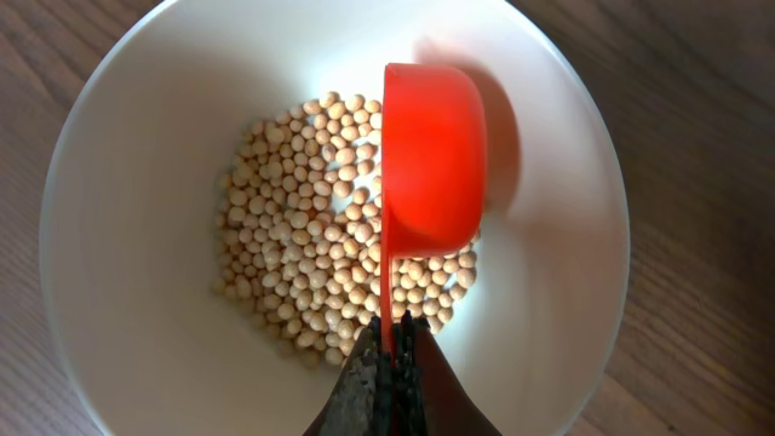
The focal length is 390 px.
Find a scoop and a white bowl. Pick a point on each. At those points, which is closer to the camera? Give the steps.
Scoop: at (434, 131), depth ≈ 10.5 cm
White bowl: at (176, 371), depth ≈ 13.6 cm
Compare the depths: 10.5 < 13.6
Closer: scoop
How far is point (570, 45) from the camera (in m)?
0.21
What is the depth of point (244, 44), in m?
0.14
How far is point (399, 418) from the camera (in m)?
0.06
